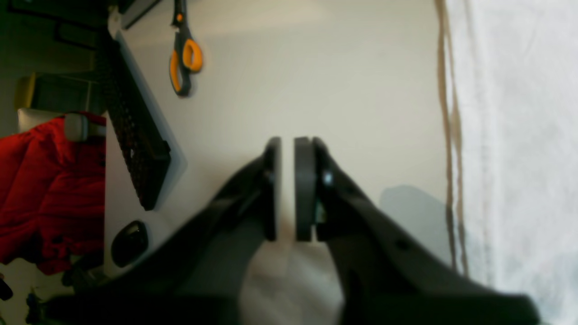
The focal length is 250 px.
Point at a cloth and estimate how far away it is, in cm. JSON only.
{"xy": [53, 167], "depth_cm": 86.0}
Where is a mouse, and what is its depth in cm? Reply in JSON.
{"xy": [131, 239], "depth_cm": 43.4}
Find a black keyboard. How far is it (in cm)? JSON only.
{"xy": [145, 148], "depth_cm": 37.2}
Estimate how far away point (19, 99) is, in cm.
215.4
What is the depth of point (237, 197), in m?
0.08
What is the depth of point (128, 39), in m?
0.53
